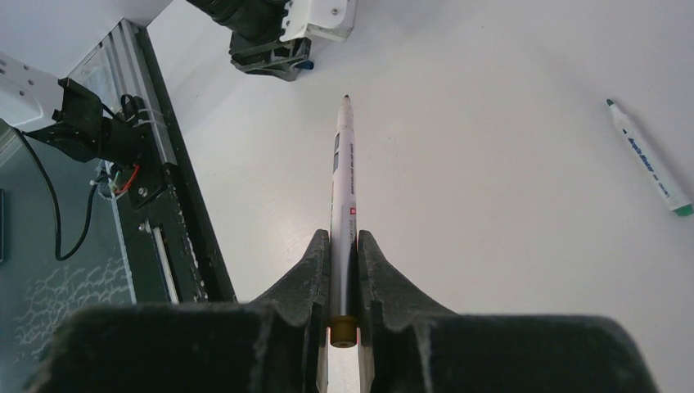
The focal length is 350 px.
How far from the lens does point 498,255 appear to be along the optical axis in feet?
1.06

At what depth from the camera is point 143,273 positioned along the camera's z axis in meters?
0.50

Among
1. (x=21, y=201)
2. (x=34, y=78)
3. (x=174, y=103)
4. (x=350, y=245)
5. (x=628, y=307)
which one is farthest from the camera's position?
(x=21, y=201)

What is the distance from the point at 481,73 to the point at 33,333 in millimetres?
784

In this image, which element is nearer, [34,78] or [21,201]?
[34,78]

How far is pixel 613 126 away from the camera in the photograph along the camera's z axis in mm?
307

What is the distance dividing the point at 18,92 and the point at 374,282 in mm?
503

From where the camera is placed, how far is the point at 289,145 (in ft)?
1.48

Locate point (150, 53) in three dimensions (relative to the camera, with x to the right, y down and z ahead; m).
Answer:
(-0.365, -0.261, 0.638)

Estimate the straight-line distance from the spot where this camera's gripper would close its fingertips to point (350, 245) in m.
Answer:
0.02

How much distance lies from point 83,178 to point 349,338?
0.71m

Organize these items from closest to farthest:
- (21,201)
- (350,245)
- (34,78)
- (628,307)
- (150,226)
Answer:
(350,245) → (628,307) → (34,78) → (150,226) → (21,201)

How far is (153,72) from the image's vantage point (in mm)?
619

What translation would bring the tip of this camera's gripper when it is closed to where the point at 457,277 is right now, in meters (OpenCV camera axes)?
(0.103, 0.059, 0.184)

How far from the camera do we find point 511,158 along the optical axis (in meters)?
0.34

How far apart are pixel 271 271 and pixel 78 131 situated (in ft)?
1.03

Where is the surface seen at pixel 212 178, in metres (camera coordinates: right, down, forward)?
(-0.194, -0.025, 0.496)

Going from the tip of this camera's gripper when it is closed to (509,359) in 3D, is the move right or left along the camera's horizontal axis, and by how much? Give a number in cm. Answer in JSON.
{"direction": "right", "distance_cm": 1.6}

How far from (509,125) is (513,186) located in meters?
0.06

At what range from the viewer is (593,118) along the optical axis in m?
0.31

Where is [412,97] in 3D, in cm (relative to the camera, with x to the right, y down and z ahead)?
(7.0, -11.0, 39.4)

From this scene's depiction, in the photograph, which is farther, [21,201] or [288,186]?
[21,201]

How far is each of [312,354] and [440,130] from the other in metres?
0.34

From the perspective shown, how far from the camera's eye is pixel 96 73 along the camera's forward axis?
2.243ft

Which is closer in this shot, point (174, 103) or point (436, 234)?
point (436, 234)

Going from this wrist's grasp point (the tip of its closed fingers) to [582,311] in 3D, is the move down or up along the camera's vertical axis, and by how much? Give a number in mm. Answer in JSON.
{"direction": "down", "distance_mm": 77}

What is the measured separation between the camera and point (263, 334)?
0.04 metres
